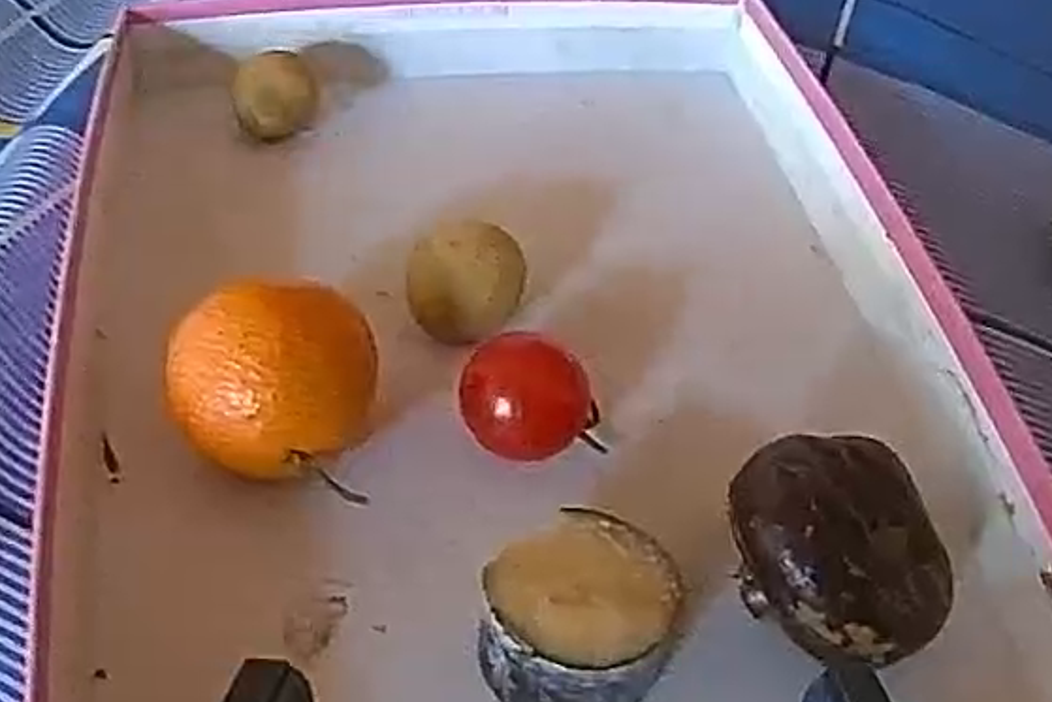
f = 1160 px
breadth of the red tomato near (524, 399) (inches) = 1
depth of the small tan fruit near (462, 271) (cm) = 25
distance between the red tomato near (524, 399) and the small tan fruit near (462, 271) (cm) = 4
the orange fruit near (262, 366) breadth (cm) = 4
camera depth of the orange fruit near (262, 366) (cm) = 21
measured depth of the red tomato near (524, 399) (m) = 0.22
